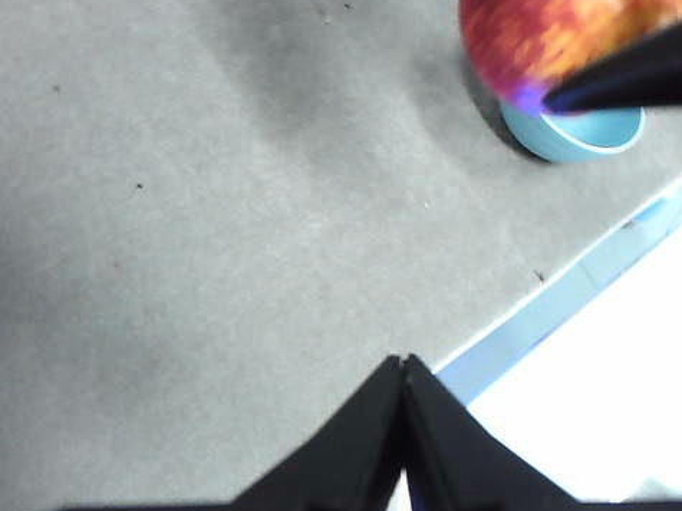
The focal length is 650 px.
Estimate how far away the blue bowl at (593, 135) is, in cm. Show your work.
Physical size ≈ 9.4 cm
Edges: (512, 131), (639, 136)
Size in the image = sqrt((639 - 512)^2 + (136 - 131)^2) = 127 px
Depth = focal length * physical size / size in the image = 650 * 9.4 / 127 = 48.1 cm
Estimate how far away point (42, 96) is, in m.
0.367
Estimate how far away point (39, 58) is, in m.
0.375
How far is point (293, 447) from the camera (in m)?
0.354
